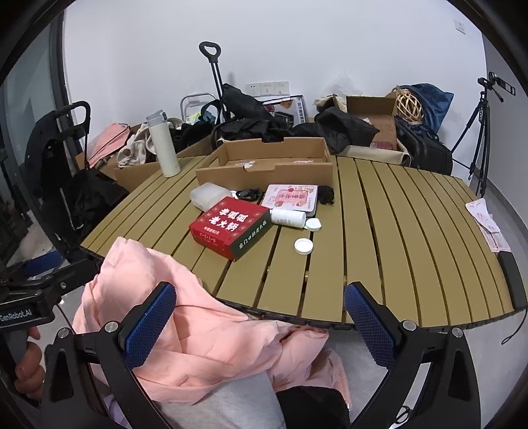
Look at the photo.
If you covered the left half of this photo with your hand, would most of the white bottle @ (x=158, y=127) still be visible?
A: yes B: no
B

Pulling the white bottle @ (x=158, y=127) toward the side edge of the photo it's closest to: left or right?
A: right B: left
B

